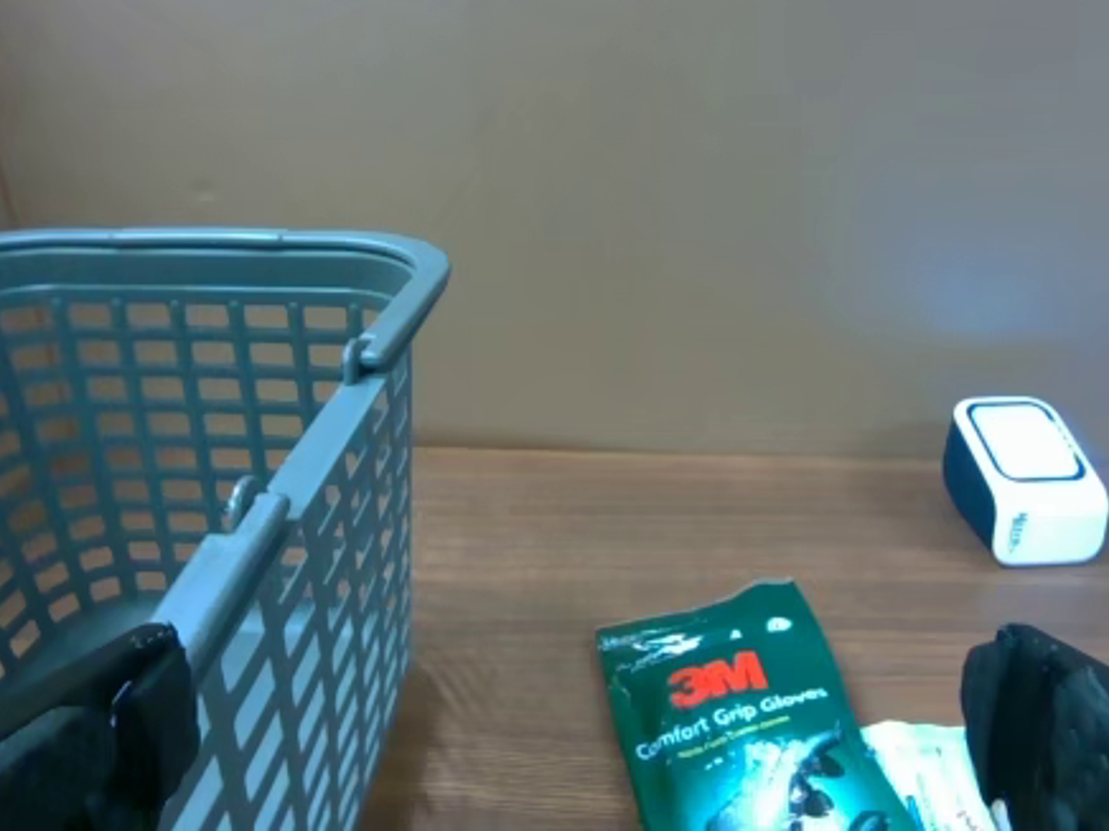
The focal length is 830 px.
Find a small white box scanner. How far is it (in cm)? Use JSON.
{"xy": [1023, 479], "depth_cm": 62.4}
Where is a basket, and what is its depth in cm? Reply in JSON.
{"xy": [57, 387], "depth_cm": 50.3}
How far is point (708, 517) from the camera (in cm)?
69.0
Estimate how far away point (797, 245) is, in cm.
69.6
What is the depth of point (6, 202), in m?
0.731
